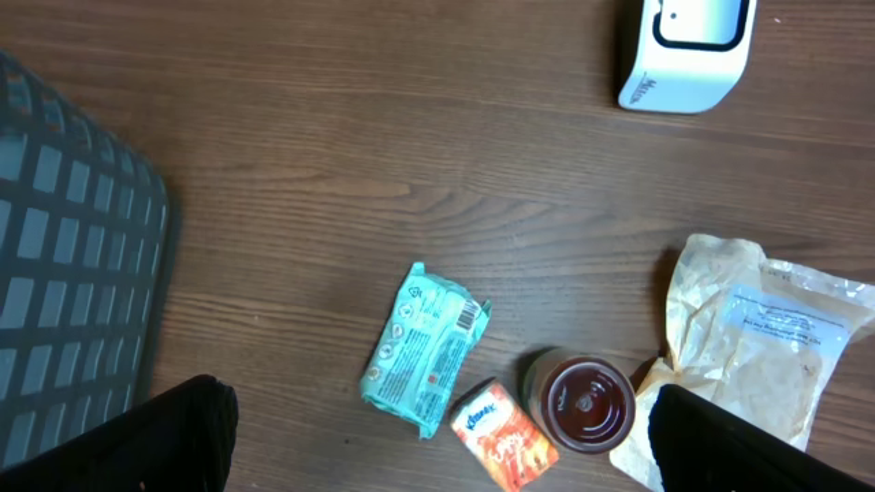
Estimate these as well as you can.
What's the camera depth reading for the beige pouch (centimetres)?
The beige pouch appears at a camera distance of 32.8 cm.
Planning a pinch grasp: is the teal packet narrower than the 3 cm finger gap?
no
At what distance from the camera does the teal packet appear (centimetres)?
The depth at the teal packet is 36.5 cm.
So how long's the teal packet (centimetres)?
Measured along its longest side, the teal packet is about 11.4 cm.
